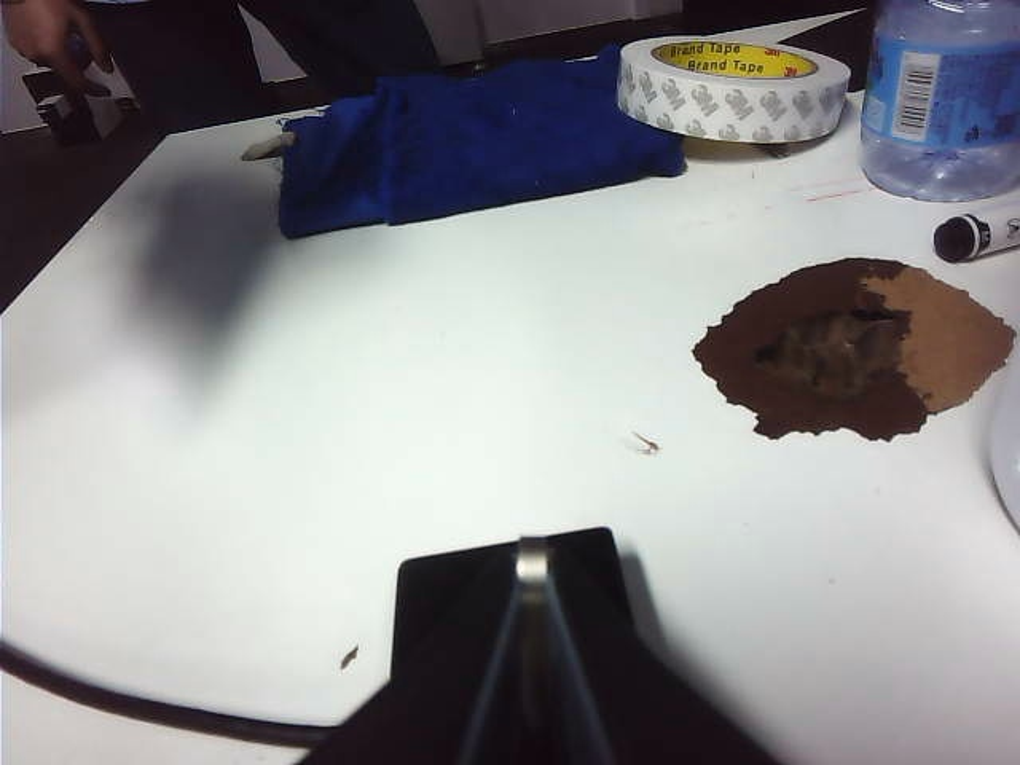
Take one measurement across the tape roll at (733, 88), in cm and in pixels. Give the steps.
True span ≈ 11.1 cm
Edges: (617, 79), (844, 103)
Span in the image = √((844 − 617)² + (103 − 79)²) = 228 px
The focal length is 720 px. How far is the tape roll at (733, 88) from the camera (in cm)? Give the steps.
Depth = focal length × true span / span in the image = 720 × 11.1 / 228 = 35.1 cm
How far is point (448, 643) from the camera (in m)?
0.078
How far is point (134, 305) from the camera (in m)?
0.341
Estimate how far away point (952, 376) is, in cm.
22.2
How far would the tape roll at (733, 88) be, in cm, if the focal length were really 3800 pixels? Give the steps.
Depth = focal length × true span / span in the image = 3800 × 11.1 / 228 = 185.0 cm
